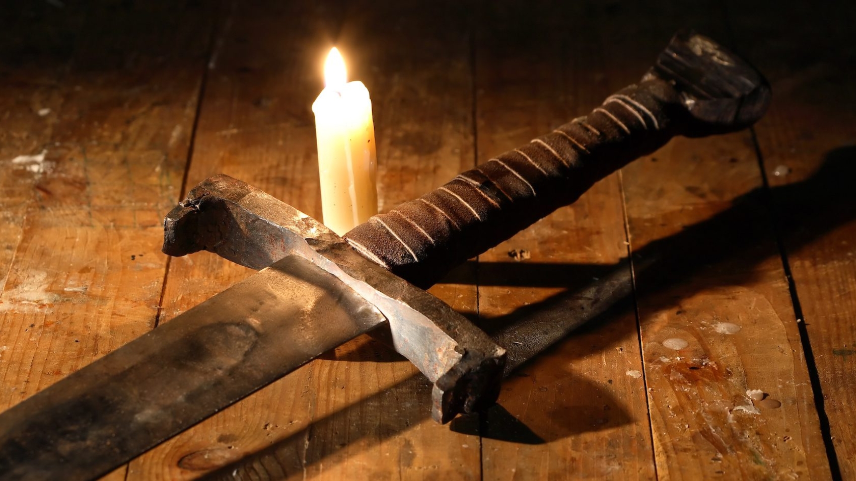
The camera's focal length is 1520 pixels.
The sword grip @ (567,160) is how far from the white wax candle @ (345,149)? Measure in cm. Round it.
9 centimeters
Jaw opening for the white wax candle @ (345,149)? Measure in cm. Round it.
2 centimeters
Give me the width of the dark metal pommel @ (711,84), please. Measure in cm. Round it.
5 centimeters
What depth would a depth sensor at the camera report for the dark metal pommel @ (711,84)? Measure in cm. Round it.
66 centimeters
